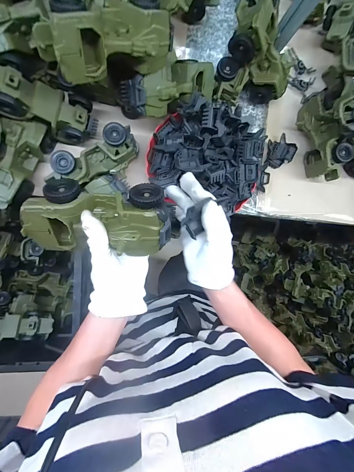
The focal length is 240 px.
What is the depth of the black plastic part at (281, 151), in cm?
56.7
